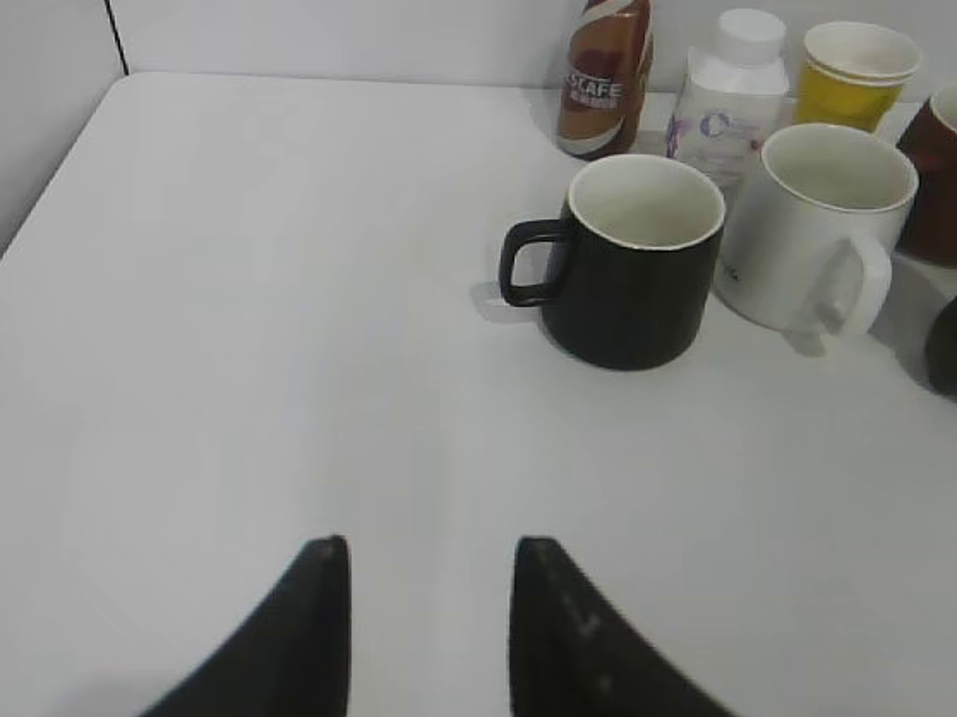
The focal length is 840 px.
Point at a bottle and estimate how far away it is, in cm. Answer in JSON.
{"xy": [611, 42], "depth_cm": 54.7}
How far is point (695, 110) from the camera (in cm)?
51.7
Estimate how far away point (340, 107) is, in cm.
65.8
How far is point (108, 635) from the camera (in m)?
0.358
